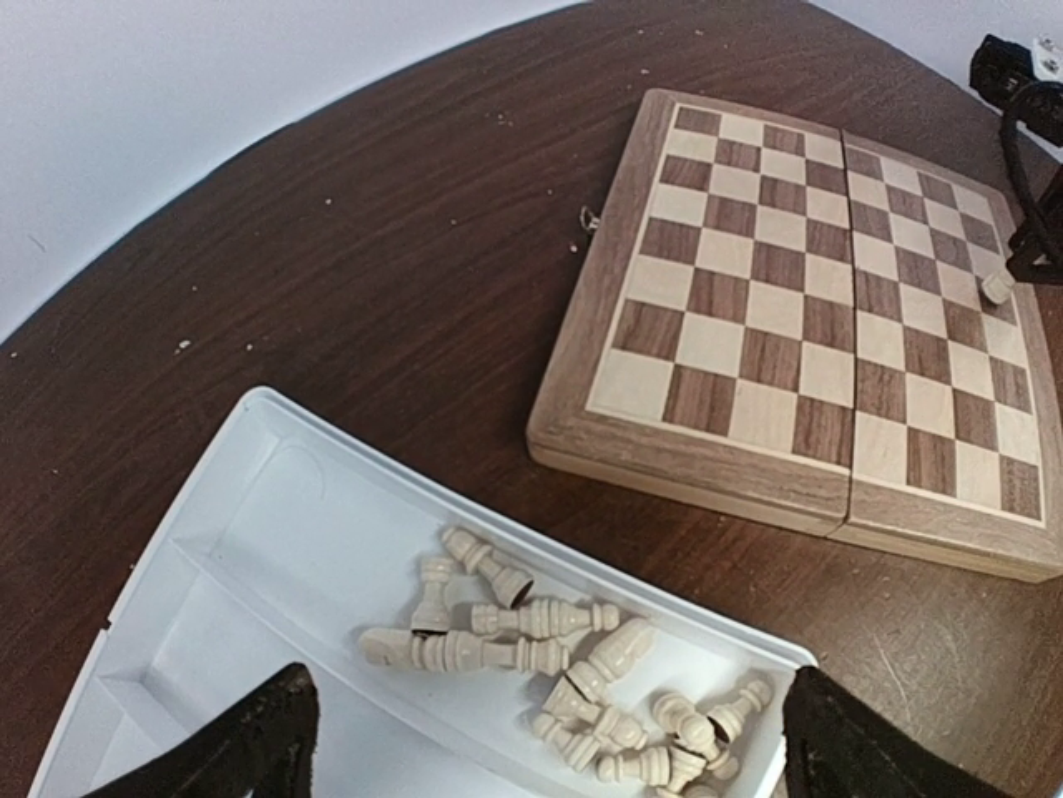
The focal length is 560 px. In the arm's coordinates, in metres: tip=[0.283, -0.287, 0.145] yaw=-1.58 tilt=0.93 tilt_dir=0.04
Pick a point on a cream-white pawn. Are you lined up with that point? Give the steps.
Cream-white pawn: at (510, 582)
Where the gripper would land if lowered straight down: (567, 702)
Gap right in the picture ≈ -0.023 m
Gap up in the picture ≈ 0.048 m
Picture right, in the arm's axes = (cos(yaw), sin(yaw)) = (cos(-1.58), sin(-1.58)) = (-0.009, -1.000)
Picture up, in the arm's axes = (-sin(yaw), cos(yaw)) = (1.000, -0.009)
Move = gap right · picture right + gap up · picture up = -0.023 · (-0.009, -1.000) + 0.048 · (1.000, -0.009) = (0.048, 0.023) m
Goal = tip + move = (0.283, -0.287) + (0.048, 0.023) = (0.331, -0.264) m
Distance to move = √(0.048² + 0.023²) = 0.053 m
Lined up (within 0.02 m)? 0.053 ≥ 0.02, so no
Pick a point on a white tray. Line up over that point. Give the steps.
White tray: at (286, 549)
Where the gripper would land if lowered straight down: (567, 702)
Gap right in the picture ≈ -0.133 m
Gap up in the picture ≈ 0.061 m
Picture right, in the arm's axes = (cos(yaw), sin(yaw)) = (cos(-1.58), sin(-1.58)) = (-0.009, -1.000)
Picture up, in the arm's axes = (-sin(yaw), cos(yaw)) = (1.000, -0.009)
Move = gap right · picture right + gap up · picture up = -0.133 · (-0.009, -1.000) + 0.061 · (1.000, -0.009) = (0.062, 0.132) m
Goal = tip + move = (0.283, -0.287) + (0.062, 0.132) = (0.345, -0.155) m
Distance to move = √(0.062² + 0.132²) = 0.146 m
Lined up before the move (within 0.02 m)? 0.146 ≥ 0.02, so no
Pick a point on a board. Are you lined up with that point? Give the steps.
Board: at (773, 308)
Where the gripper would land if lowered straight down: (567, 702)
Gap right in the picture ≈ 0.103 m
Gap up in the picture ≈ 0.175 m
Picture right, in the arm's axes = (cos(yaw), sin(yaw)) = (cos(-1.58), sin(-1.58)) = (-0.009, -1.000)
Picture up, in the arm's axes = (-sin(yaw), cos(yaw)) = (1.000, -0.009)
Move = gap right · picture right + gap up · picture up = 0.103 · (-0.009, -1.000) + 0.175 · (1.000, -0.009) = (0.174, -0.105) m
Goal = tip + move = (0.283, -0.287) + (0.174, -0.105) = (0.457, -0.392) m
Distance to move = √(0.174² + (-0.105)²) = 0.203 m
Lined up (within 0.02 m)? 0.203 ≥ 0.02, so no
